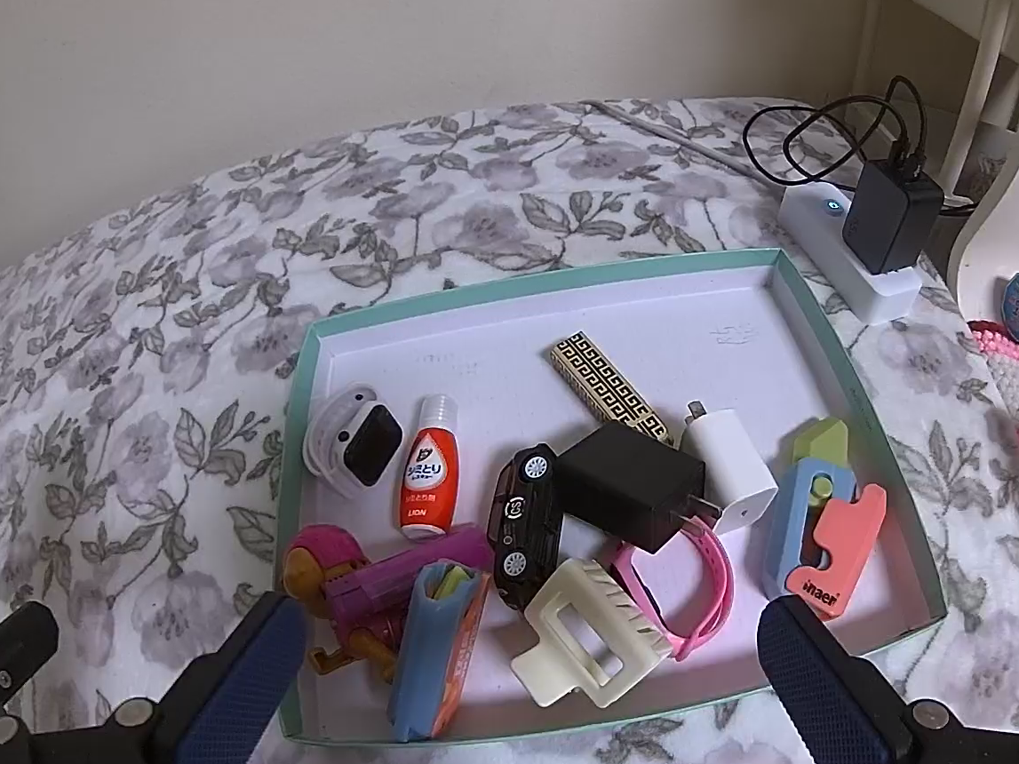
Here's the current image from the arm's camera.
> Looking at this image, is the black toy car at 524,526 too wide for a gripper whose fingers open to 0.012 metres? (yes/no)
Yes.
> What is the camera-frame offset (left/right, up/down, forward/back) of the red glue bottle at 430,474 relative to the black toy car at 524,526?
0.044 metres left, 0.019 metres up and 0.030 metres forward.
